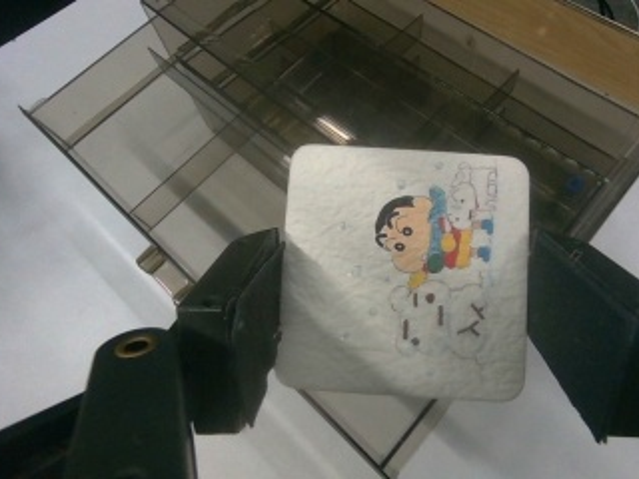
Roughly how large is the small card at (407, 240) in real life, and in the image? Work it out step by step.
Physical size ≈ 4.8 cm
Opposite edges: (398, 393), (413, 152)
Size in the image = √((413 - 398)² + (393 - 152)²) = 241 px
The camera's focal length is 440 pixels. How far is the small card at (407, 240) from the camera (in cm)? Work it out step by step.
Distance = focal length × physical size / size in the image = 440 × 4.8 / 241 = 8.8 cm
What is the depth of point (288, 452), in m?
0.222
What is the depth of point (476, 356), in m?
0.084
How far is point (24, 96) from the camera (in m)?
0.333
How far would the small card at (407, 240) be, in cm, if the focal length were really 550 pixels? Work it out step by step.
Distance = focal length × physical size / size in the image = 550 × 4.8 / 241 = 11.0 cm
